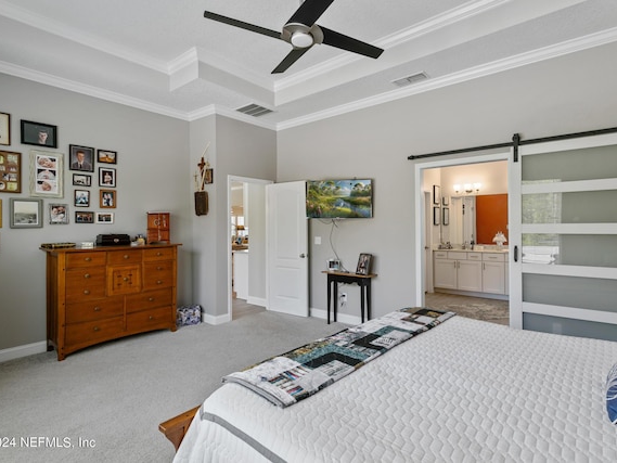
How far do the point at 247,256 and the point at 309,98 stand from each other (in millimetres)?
2971

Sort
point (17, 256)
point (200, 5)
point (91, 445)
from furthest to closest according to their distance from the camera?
point (17, 256), point (200, 5), point (91, 445)

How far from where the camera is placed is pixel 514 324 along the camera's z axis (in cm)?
347

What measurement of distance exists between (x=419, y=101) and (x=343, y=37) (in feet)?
6.56

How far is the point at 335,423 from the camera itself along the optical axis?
1.25 meters

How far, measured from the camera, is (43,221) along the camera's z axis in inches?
154

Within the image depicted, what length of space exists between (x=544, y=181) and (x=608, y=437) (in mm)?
2757

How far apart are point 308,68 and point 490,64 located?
6.59 feet

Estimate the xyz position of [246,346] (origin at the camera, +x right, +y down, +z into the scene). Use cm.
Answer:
(-69, 129, 394)

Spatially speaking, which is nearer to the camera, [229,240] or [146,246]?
[146,246]

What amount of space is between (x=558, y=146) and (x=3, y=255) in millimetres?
5531

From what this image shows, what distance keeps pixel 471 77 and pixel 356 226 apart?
2182 mm

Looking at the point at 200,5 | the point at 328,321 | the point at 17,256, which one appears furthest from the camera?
the point at 328,321

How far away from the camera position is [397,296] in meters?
4.29

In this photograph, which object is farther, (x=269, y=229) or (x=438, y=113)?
(x=269, y=229)

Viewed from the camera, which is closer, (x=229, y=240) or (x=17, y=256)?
(x=17, y=256)

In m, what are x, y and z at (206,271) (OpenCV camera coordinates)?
(-1.43, 0.56, 4.98)

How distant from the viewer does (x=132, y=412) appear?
259cm

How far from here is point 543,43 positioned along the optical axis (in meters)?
3.10

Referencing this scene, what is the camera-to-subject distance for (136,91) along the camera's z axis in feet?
14.1

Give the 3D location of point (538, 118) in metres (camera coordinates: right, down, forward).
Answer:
(2.24, -1.10, 3.30)

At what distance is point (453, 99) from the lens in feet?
12.5

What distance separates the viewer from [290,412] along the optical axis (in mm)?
1330
